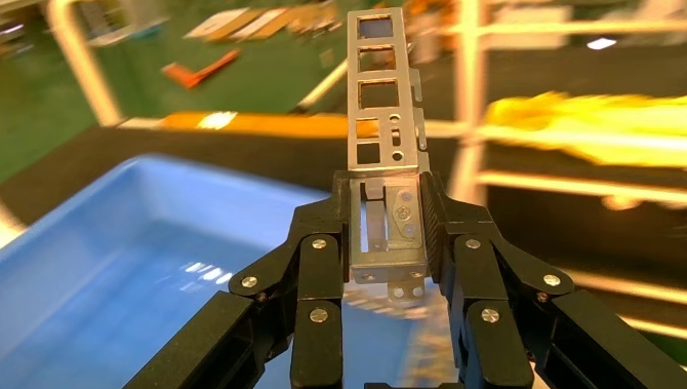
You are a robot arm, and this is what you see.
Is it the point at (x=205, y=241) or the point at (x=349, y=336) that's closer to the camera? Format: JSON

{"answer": "point at (x=349, y=336)"}

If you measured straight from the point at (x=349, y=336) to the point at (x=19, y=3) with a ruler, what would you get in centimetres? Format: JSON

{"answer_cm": 483.6}

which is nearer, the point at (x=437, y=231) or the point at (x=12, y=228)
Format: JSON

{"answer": "point at (x=437, y=231)"}

